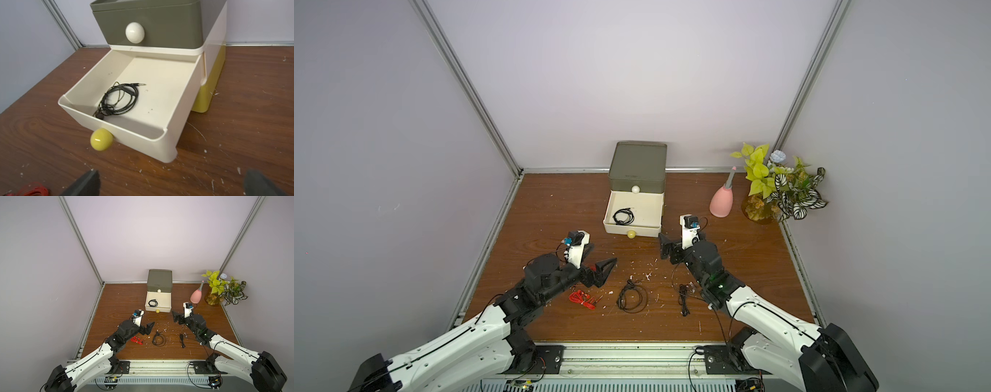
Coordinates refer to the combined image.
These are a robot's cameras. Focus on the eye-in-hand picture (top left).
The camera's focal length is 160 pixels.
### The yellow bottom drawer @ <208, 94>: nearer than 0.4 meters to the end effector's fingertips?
Yes.

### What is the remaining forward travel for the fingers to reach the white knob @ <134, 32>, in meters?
Around 0.186 meters.

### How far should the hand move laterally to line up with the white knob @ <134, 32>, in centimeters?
Left 4.9 centimeters.

